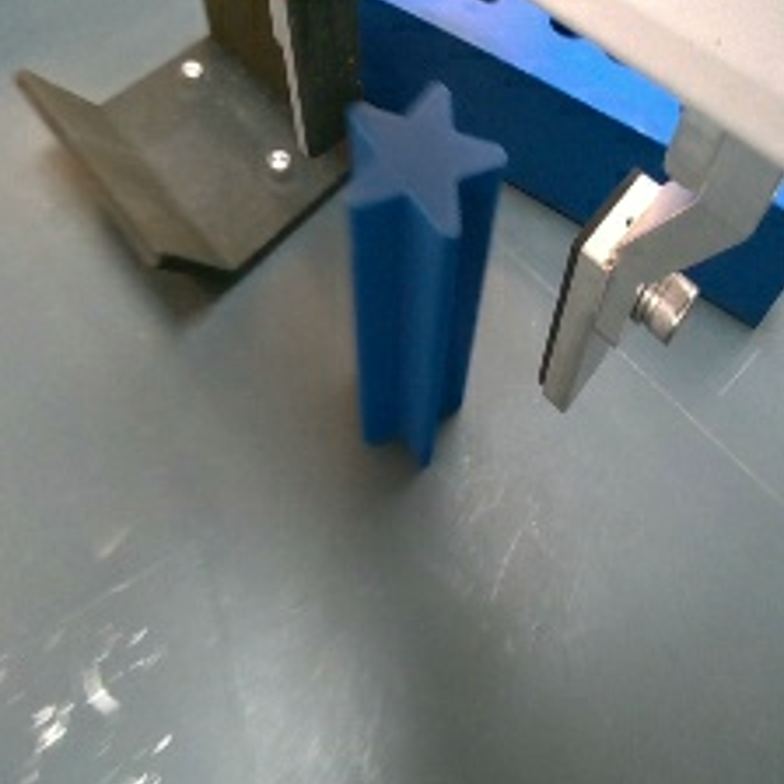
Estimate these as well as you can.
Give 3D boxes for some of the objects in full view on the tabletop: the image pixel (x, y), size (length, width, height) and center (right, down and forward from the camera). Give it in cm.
1. blue star-shaped prism: [421, 194], [4.0, 3.9, 10.0], [0.6, -2.5, 18.1] cm

